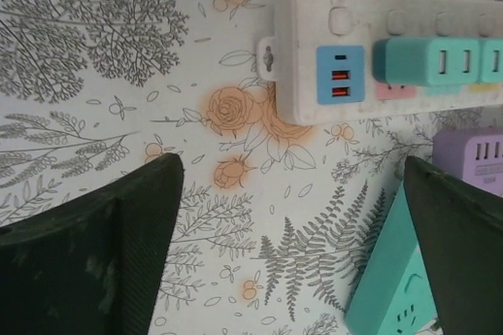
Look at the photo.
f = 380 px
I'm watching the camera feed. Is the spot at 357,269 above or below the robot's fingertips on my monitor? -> below
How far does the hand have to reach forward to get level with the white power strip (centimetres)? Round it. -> about 10 cm
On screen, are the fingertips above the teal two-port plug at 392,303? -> yes
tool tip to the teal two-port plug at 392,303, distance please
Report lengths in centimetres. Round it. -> about 17 cm
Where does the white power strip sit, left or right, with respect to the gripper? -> right
